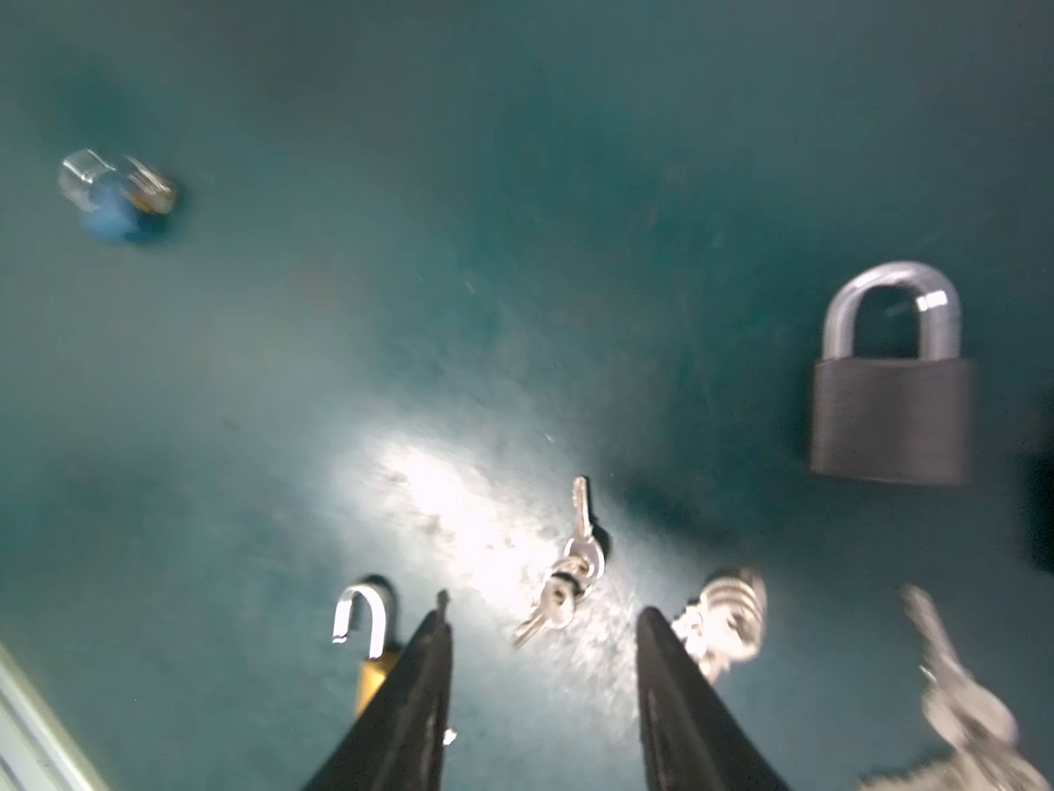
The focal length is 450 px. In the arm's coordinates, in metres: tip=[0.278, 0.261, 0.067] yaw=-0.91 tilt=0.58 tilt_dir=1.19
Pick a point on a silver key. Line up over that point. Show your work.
Silver key: pixel (583, 548)
Where the gripper would land: (590, 552)
Offset right in the image ≈ -0.002 m
Offset up in the image ≈ 0.002 m
Image right, in the arm's axes = (cos(yaw), sin(yaw)) = (cos(-0.91), sin(-0.91)) = (0.614, -0.790)
Image up, in the arm's axes = (-sin(yaw), cos(yaw)) = (0.790, 0.614)
Move = offset right * image right + offset up * image up = -0.002 * (0.614, -0.790) + 0.002 * (0.790, 0.614) = (0.000, 0.003) m
Goal = tip + move = (0.278, 0.261) + (0.000, 0.003) = (0.278, 0.264) m
Length of the move = sqrt(0.000^2 + 0.003^2) = 0.003 m
Lined up before the move (within 0.02 m)? 0.003 < 0.02, so yes
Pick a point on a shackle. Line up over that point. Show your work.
Shackle: pixel (909, 275)
Where the gripper would land: (590, 552)
Offset right in the image ≈ 0.085 m
Offset up in the image ≈ 0.076 m
Image right, in the arm's axes = (cos(yaw), sin(yaw)) = (cos(-0.91), sin(-0.91)) = (0.614, -0.790)
Image up, in the arm's axes = (-sin(yaw), cos(yaw)) = (0.790, 0.614)
Move = offset right * image right + offset up * image up = 0.085 * (0.614, -0.790) + 0.076 * (0.790, 0.614) = (0.112, -0.020) m
Goal = tip + move = (0.278, 0.261) + (0.112, -0.020) = (0.390, 0.241) m
Length of the move = sqrt(0.112^2 + (-0.020)^2) = 0.114 m
Lined up before the move (within 0.02 m)? 0.114 >= 0.02, so no
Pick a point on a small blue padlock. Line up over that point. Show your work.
Small blue padlock: pixel (122, 199)
Where the gripper would land: (590, 552)
Offset right in the image ≈ -0.202 m
Offset up in the image ≈ 0.128 m
Image right, in the arm's axes = (cos(yaw), sin(yaw)) = (cos(-0.91), sin(-0.91)) = (0.614, -0.790)
Image up, in the arm's axes = (-sin(yaw), cos(yaw)) = (0.790, 0.614)
Move = offset right * image right + offset up * image up = -0.202 * (0.614, -0.790) + 0.128 * (0.790, 0.614) = (-0.023, 0.238) m
Goal = tip + move = (0.278, 0.261) + (-0.023, 0.238) = (0.255, 0.499) m
Length of the move = sqrt((-0.023)^2 + 0.238^2) = 0.239 m
Lined up before the move (within 0.02 m)? 0.239 >= 0.02, so no
